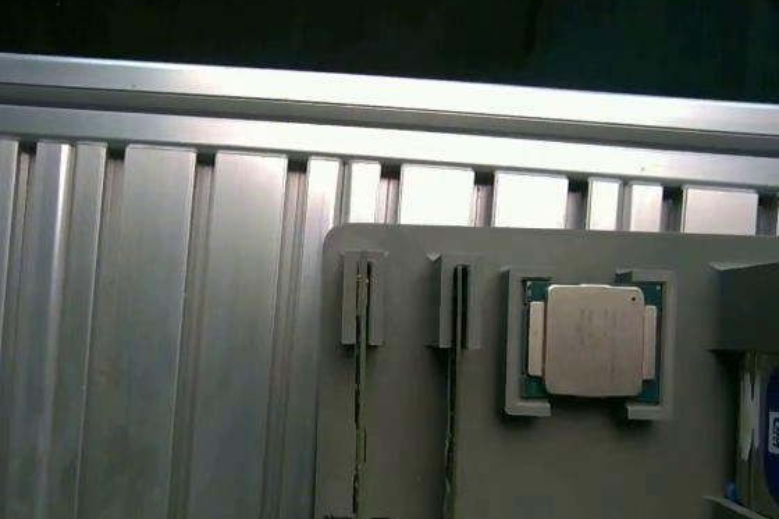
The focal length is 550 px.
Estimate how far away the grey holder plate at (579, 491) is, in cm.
22.5
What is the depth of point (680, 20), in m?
1.07
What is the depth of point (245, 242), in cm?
23.4
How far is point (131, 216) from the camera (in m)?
0.23
